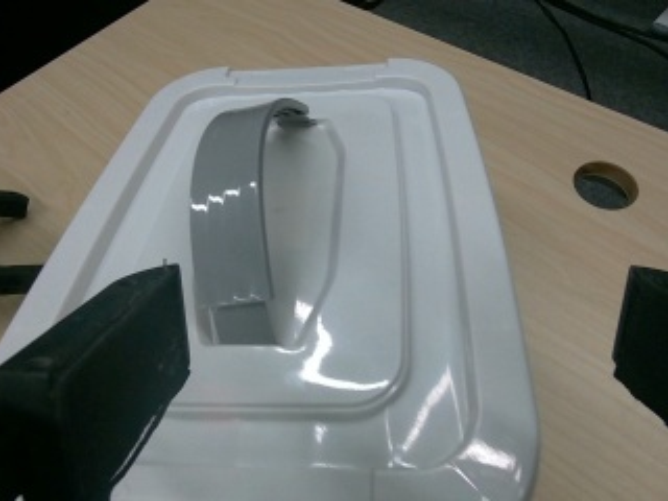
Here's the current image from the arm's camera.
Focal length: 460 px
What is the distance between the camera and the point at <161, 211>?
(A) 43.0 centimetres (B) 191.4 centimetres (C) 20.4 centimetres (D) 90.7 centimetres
C

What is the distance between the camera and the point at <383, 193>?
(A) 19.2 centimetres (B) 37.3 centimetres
A

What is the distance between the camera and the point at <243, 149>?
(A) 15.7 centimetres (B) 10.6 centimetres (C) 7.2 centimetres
A

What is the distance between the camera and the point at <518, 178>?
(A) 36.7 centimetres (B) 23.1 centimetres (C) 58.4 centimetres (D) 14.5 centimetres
A

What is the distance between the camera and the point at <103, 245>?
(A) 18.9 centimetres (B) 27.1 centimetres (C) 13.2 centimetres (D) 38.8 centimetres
A

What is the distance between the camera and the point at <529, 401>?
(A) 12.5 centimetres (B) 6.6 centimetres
A

